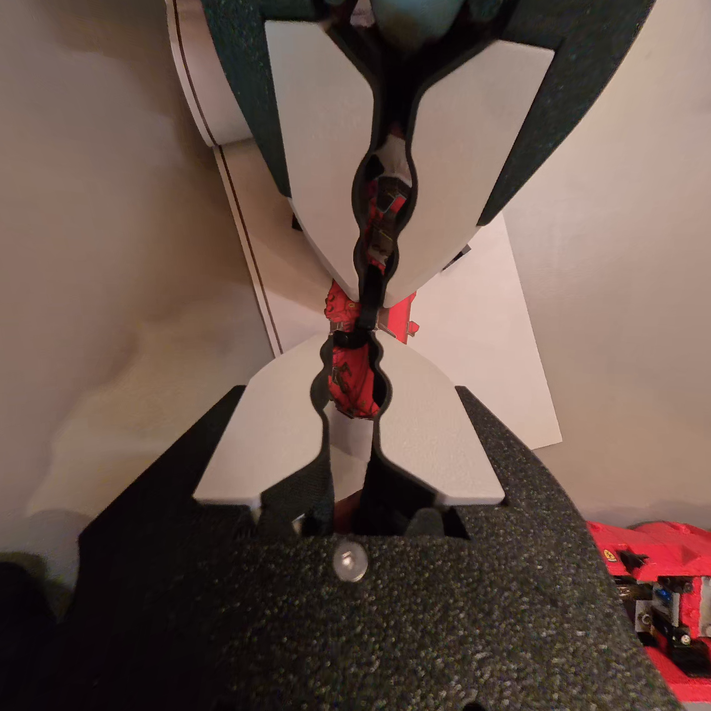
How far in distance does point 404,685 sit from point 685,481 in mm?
199

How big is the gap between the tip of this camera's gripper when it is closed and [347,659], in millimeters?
116

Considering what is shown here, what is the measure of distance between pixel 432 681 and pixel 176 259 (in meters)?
0.170

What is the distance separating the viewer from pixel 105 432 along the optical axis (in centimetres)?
14.9

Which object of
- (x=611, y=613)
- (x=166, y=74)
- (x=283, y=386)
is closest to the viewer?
(x=611, y=613)

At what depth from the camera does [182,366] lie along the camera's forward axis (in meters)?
0.148

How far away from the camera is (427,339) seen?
14.8cm

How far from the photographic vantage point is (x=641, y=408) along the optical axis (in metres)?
0.151

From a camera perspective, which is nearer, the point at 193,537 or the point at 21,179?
the point at 193,537

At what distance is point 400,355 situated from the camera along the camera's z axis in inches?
4.33

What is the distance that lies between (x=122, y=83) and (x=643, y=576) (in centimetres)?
31.6

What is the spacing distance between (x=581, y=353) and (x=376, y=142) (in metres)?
0.139

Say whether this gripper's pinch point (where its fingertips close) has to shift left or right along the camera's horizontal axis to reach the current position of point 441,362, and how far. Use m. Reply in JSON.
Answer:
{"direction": "right", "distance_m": 0.045}

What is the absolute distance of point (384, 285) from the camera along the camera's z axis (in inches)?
4.80

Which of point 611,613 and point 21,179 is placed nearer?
point 611,613

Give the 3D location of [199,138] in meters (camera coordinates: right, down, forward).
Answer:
(-0.075, -0.104, 0.143)

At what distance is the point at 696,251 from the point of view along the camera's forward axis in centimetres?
14.7

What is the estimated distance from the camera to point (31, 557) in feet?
0.494

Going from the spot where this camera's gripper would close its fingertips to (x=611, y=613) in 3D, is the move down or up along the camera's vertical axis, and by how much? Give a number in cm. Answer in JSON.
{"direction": "down", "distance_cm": 5.0}

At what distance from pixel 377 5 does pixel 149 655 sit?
0.455 ft

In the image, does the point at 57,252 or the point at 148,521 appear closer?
the point at 148,521

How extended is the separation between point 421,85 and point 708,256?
17.6 centimetres

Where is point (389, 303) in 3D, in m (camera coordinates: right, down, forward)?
(0.015, -0.023, 0.134)

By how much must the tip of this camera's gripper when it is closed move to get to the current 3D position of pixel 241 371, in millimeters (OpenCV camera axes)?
(-55, 17, 4)

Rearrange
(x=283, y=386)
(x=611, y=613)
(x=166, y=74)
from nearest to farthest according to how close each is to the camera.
(x=611, y=613) → (x=283, y=386) → (x=166, y=74)

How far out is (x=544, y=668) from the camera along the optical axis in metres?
0.040

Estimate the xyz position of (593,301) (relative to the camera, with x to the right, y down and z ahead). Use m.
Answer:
(0.118, -0.027, 0.148)
